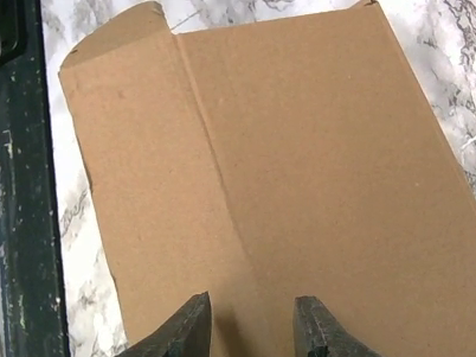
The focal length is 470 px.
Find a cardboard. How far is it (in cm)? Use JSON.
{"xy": [269, 161], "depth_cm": 17.2}
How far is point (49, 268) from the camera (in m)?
0.360
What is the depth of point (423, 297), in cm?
16.4
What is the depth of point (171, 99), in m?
0.177
